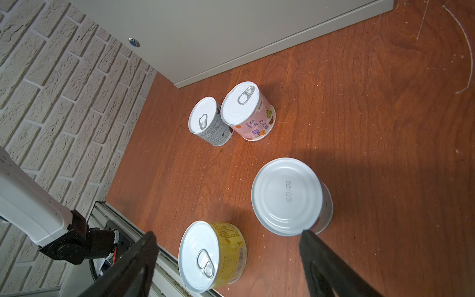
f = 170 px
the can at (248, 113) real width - 6.6 centimeters
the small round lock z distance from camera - 42.2 centimeters
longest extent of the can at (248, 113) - 9.5 centimeters
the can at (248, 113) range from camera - 25.0 centimeters
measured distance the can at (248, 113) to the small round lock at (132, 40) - 38.0 centimeters
